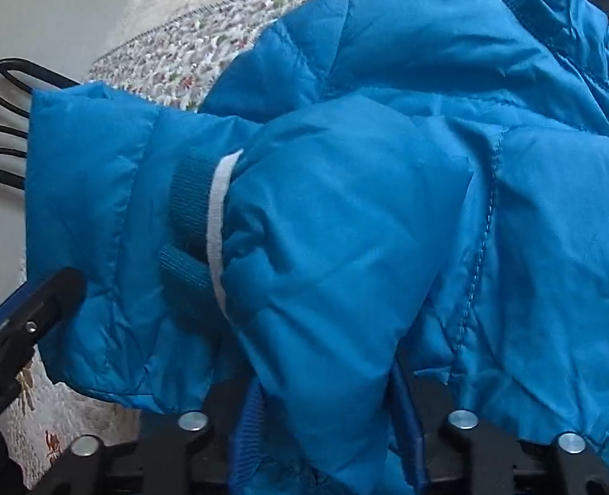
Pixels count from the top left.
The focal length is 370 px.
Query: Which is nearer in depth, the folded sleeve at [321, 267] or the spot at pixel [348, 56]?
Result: The folded sleeve at [321, 267]
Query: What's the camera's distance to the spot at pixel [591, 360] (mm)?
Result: 88 millimetres
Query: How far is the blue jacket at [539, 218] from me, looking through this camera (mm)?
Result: 105 millimetres
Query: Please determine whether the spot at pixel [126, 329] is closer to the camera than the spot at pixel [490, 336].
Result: No
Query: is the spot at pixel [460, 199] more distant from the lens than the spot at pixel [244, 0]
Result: No
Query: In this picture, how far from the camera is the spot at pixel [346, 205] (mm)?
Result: 94 millimetres
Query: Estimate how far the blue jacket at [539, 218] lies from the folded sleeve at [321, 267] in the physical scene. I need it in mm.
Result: 75 millimetres
